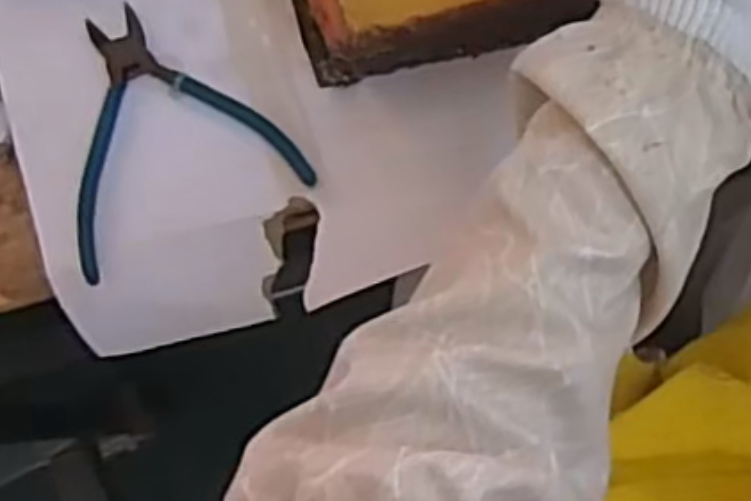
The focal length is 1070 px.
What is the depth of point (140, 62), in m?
0.577
